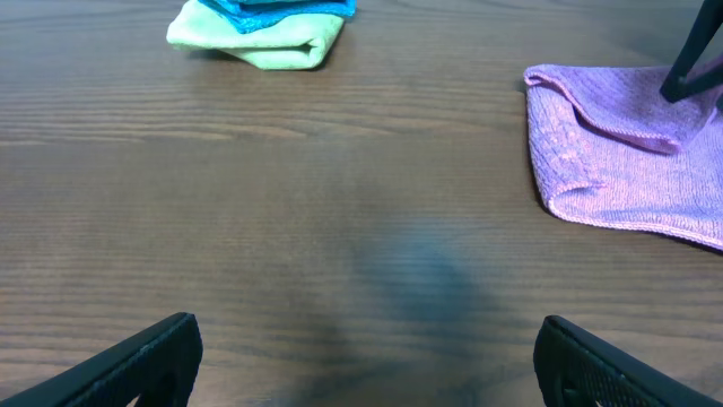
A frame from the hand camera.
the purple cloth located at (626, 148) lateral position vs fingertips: 8.2in to the right.
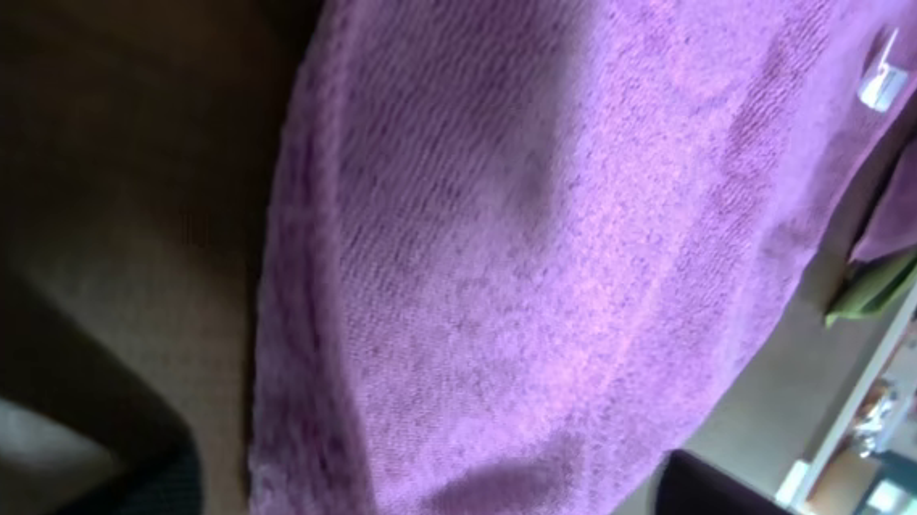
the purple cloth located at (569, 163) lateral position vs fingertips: 1.5in to the right.
